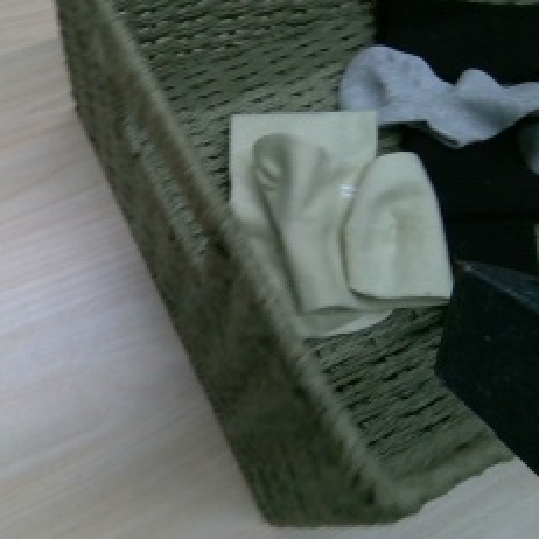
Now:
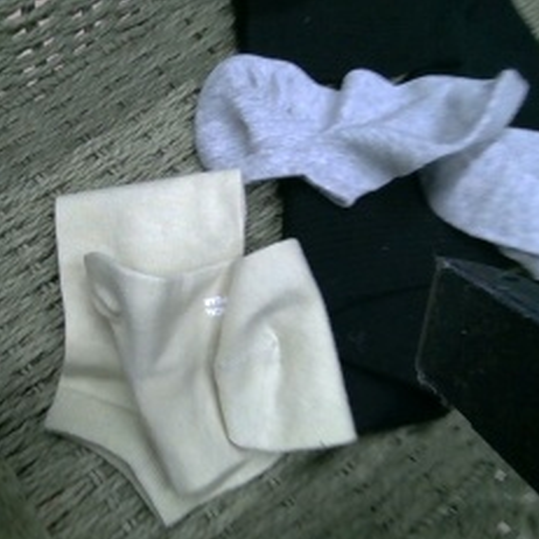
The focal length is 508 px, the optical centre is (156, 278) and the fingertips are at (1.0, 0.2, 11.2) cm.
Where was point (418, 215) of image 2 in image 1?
[517, 168]
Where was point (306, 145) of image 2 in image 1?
[429, 103]
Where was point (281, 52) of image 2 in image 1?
[412, 50]
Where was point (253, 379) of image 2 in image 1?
[374, 246]
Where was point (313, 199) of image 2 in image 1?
[430, 144]
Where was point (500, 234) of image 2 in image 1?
out of view
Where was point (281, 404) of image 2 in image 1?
[394, 269]
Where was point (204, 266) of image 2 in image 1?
[343, 162]
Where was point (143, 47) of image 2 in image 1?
[304, 40]
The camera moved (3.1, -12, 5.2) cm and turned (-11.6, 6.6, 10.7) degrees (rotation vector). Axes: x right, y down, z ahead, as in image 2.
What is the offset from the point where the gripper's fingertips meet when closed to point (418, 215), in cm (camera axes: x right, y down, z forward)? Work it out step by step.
In image 1: (517, 168)
Lens distortion: small
Without the rotation = (517, 168) rotated by (11.6, -6.6, -10.7) degrees = (424, 4)
Disparity in y = 4 - 215 = -211 px
Pixels from centre = 4 - 278 = -274 px
Depth = (focal length × move down - pixels from centre × move ahead) / disparity = (508 × (-12) - (-274) × 5.2) / (-211) = (-6096 - (-1424.8)) / (-211) = -4671.2 / (-211) = 22.1 cm
Right of the camera = (x - centre x) × depth / focal length = (418 - 156) × 22.1 / 508 = 11.4 cm
Down from the camera = (y - centre y) × depth / focal length = (215 - 278) × 22.1 / 508 = -2.7 cm
From the fingertips = (right, down, depth) - fingertips = (11.4, -2.7, 22.1) - (1.0, 0.2, 11.2) = (10.4, -2.9, 10.9) cm
Would the fingertips close on that exact spot? no
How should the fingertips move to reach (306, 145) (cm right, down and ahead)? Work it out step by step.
In image 1: (429, 103)
Lens distortion: small
Without the rotation = (429, 103) rotated by (11.6, -6.6, -10.7) degrees = (334, -56)
Disparity in y = -56 - 145 = -201 px
Pixels from centre = -56 - 278 = -334 px
Depth = (focal length × move down - pixels from centre × move ahead) / disparity = (508 × (-12) - (-334) × 5.2) / (-201) = (-6096 - (-1736.8)) / (-201) = -4359.2 / (-201) = 21.7 cm
Right of the camera = (x - centre x) × depth / focal length = (306 - 156) × 21.7 / 508 = 6.4 cm
Down from the camera = (y - centre y) × depth / focal length = (145 - 278) × 21.7 / 508 = -5.7 cm
From the fingertips = (right, down, depth) - fingertips = (6.4, -5.7, 21.7) - (1.0, 0.2, 11.2) = (5.4, -5.9, 10.5) cm
Would the fingertips close on that exact spot? no
